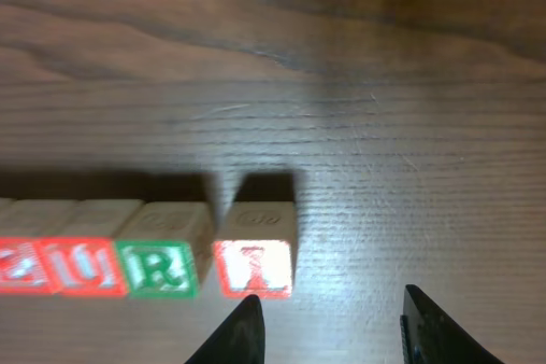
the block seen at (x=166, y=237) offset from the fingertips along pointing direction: 4.5 cm.
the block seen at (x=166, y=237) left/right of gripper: Left.
